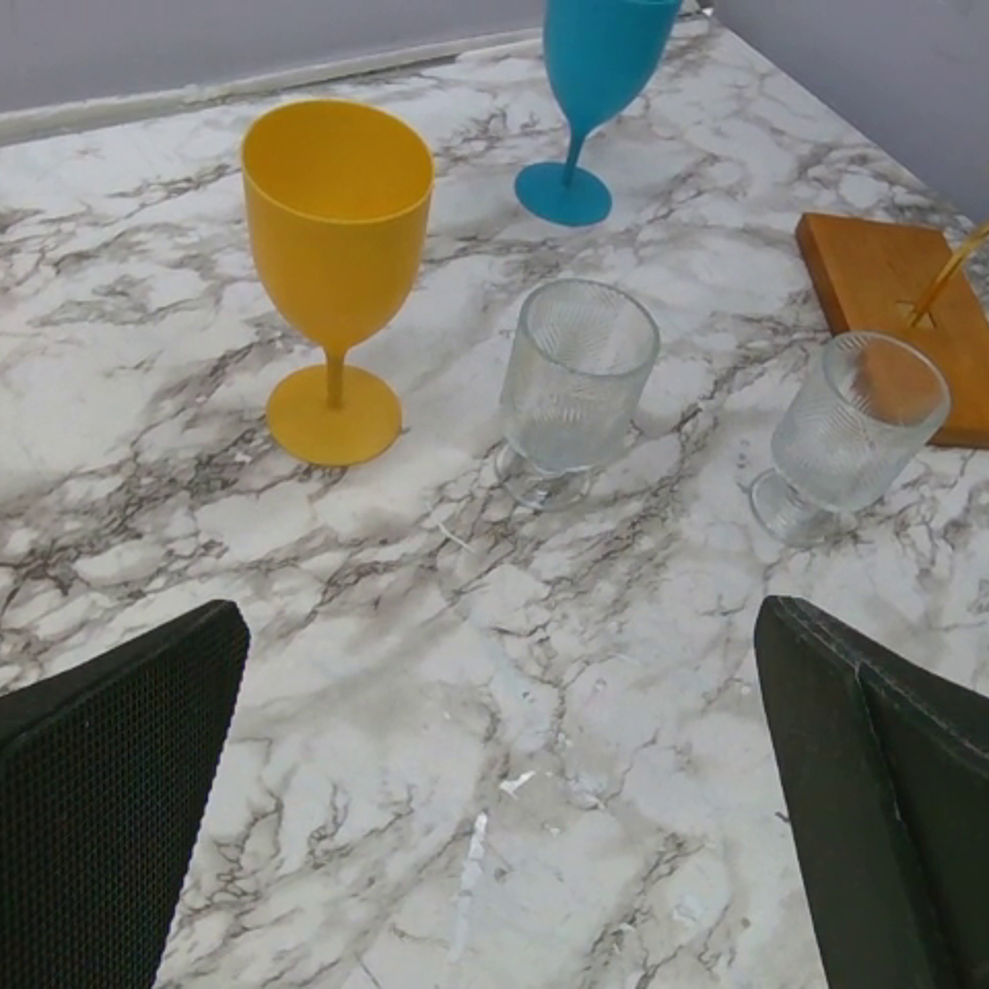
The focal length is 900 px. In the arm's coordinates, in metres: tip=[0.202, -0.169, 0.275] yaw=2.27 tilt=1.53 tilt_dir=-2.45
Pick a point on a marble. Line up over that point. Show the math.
Marble: pixel (493, 814)
Where the gripper would land: (399, 949)
Offset right in the picture: about 0.036 m
Offset up in the picture: about 0.056 m
Picture right, in the arm's axes = (cos(yaw), sin(yaw)) = (cos(2.27), sin(2.27)) = (-0.644, 0.765)
Picture up, in the arm's axes = (-sin(yaw), cos(yaw)) = (-0.765, -0.644)
Move = offset right * picture right + offset up * picture up = 0.036 * (-0.644, 0.765) + 0.056 * (-0.765, -0.644) = (-0.066, -0.009) m
Target = tip + move = (0.202, -0.169) + (-0.066, -0.009) = (0.136, -0.178) m
Length of the move = sqrt((-0.066)^2 + (-0.009)^2) = 0.067 m
Lined up already (within 0.02 m)? 0.067 >= 0.02, so no
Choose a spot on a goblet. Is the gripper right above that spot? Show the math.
Goblet: pixel (336, 163)
Where the gripper would land: (399, 949)
Offset right in the picture: about -0.065 m
Offset up in the picture: about 0.299 m
Picture right, in the arm's axes = (cos(yaw), sin(yaw)) = (cos(2.27), sin(2.27)) = (-0.644, 0.765)
Picture up, in the arm's axes = (-sin(yaw), cos(yaw)) = (-0.765, -0.644)
Move = offset right * picture right + offset up * picture up = -0.065 * (-0.644, 0.765) + 0.299 * (-0.765, -0.644) = (-0.187, -0.242) m
Target = tip + move = (0.202, -0.169) + (-0.187, -0.242) = (0.015, -0.411) m
Length of the move = sqrt((-0.187)^2 + (-0.242)^2) = 0.306 m
Lined up (within 0.02 m)? 0.306 >= 0.02, so no
